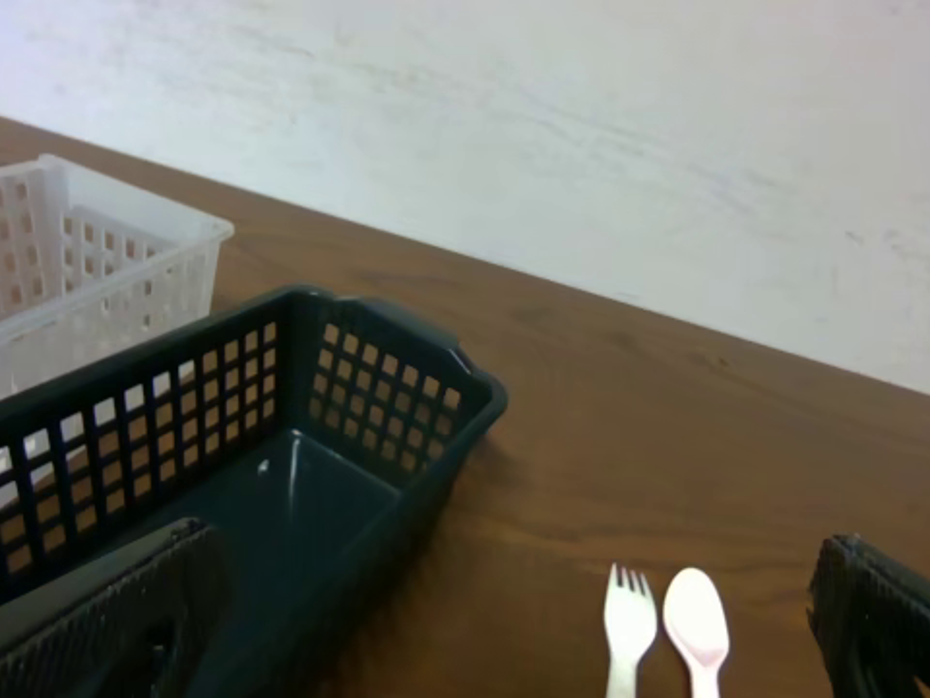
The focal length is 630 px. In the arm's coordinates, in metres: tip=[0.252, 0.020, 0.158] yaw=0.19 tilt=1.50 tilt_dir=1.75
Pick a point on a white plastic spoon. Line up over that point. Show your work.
White plastic spoon: at (694, 611)
Going straight down, the gripper lands: below the image
Gap right in the image ≈ 0.130 m
Gap up in the image ≈ 0.149 m
Image right, in the arm's axes = (cos(yaw), sin(yaw)) = (cos(0.19), sin(0.19)) = (0.982, 0.189)
Image up, in the arm's axes = (-sin(yaw), cos(yaw)) = (-0.189, 0.982)
Move = gap right × image right + gap up × image up = 0.130 × (0.982, 0.189) + 0.149 × (-0.189, 0.982) = (0.099, 0.171) m
New position = tip + move = (0.252, 0.020) + (0.099, 0.171) = (0.351, 0.191) m
Length of the move = √(0.099² + 0.171²) = 0.198 m
Lined up before moving (within 0.02 m)? 0.198 ≥ 0.02, so no
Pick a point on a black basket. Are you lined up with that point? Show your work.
Black basket: at (283, 425)
Going straight down, the gripper lands: below the image
Gap right in the image ≈ -0.097 m
Gap up in the image ≈ 0.211 m
Image right, in the arm's axes = (cos(yaw), sin(yaw)) = (cos(0.19), sin(0.19)) = (0.982, 0.189)
Image up, in the arm's axes = (-sin(yaw), cos(yaw)) = (-0.189, 0.982)
Move = gap right × image right + gap up × image up = -0.097 × (0.982, 0.189) + 0.211 × (-0.189, 0.982) = (-0.135, 0.189) m
New position = tip + move = (0.252, 0.020) + (-0.135, 0.189) = (0.117, 0.209) m
Length of the move = √((-0.135)² + 0.189²) = 0.232 m
Lined up (within 0.02 m)? 0.232 ≥ 0.02, so no
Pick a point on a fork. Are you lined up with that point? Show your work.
Fork: at (628, 594)
Going straight down, the gripper lands: below the image
Gap right in the image ≈ 0.096 m
Gap up in the image ≈ 0.154 m
Image right, in the arm's axes = (cos(yaw), sin(yaw)) = (cos(0.19), sin(0.19)) = (0.982, 0.189)
Image up, in the arm's axes = (-sin(yaw), cos(yaw)) = (-0.189, 0.982)
Move = gap right × image right + gap up × image up = 0.096 × (0.982, 0.189) + 0.154 × (-0.189, 0.982) = (0.065, 0.169) m
New position = tip + move = (0.252, 0.020) + (0.065, 0.169) = (0.317, 0.189) m
Length of the move = √(0.065² + 0.169²) = 0.181 m
Lined up (within 0.02 m)? 0.181 ≥ 0.02, so no
